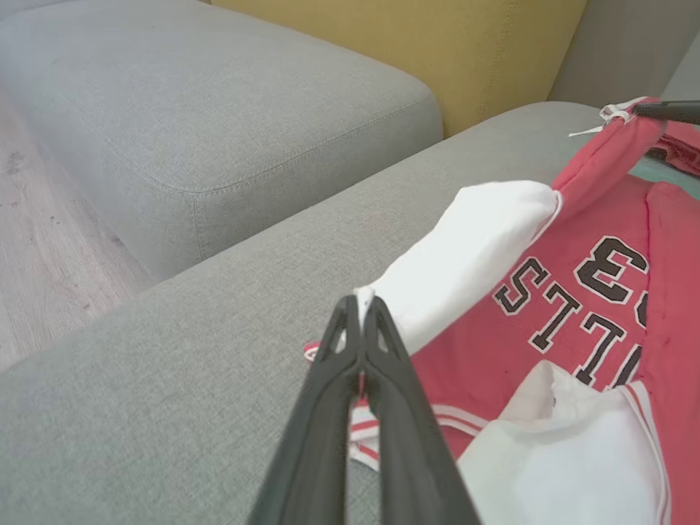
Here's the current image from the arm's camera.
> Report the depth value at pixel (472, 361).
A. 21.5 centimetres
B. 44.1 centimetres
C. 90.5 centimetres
A
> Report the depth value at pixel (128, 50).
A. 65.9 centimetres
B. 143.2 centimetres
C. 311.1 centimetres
A
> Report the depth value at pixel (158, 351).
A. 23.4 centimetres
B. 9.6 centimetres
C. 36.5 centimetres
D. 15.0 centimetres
A
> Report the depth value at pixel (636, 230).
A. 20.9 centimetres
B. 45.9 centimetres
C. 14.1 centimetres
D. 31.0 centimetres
D
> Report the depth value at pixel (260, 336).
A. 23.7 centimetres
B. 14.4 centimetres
A
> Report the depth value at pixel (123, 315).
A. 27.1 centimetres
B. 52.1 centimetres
A
